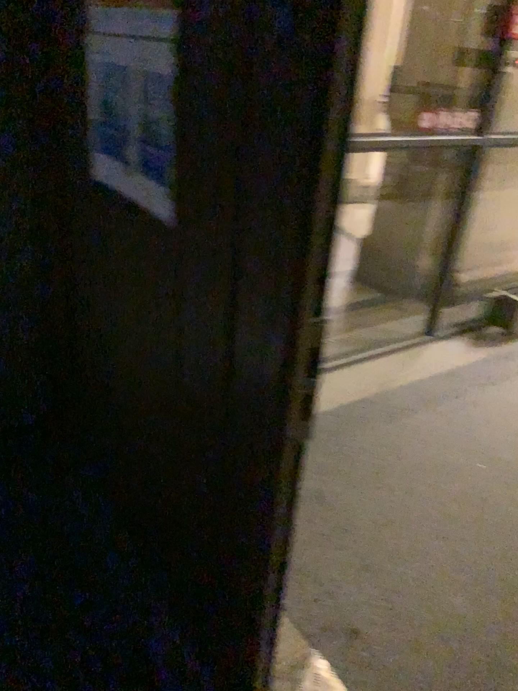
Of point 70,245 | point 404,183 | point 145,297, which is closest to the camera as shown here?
point 145,297

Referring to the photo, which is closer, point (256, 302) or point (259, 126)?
point (259, 126)

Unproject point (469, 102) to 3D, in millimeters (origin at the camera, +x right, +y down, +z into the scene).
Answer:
(1269, -1412, 3434)

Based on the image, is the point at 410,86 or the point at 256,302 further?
the point at 410,86

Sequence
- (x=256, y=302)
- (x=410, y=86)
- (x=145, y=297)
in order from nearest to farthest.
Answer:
(x=256, y=302)
(x=145, y=297)
(x=410, y=86)

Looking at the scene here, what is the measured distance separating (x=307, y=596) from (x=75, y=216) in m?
1.31

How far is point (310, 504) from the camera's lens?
6.88 ft

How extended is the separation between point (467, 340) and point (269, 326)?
292 centimetres

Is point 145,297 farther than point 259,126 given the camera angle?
Yes

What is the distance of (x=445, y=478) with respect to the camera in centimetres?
230

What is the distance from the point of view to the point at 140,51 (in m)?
1.07

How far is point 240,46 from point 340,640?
154 cm

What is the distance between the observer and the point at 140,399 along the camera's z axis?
1.40 m

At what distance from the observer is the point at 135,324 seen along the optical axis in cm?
135

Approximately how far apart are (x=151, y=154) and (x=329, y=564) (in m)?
1.41

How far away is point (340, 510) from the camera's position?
2088 millimetres

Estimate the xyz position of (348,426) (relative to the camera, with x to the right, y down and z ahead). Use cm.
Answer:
(40, 39, 255)

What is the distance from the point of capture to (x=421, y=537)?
200 centimetres

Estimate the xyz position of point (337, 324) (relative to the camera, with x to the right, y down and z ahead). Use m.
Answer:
(0.48, -0.09, 3.49)

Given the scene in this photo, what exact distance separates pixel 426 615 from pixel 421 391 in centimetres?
132

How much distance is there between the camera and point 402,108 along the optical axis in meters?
3.75

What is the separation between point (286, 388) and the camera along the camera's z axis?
0.81 m

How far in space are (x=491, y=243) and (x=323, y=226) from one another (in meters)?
3.59
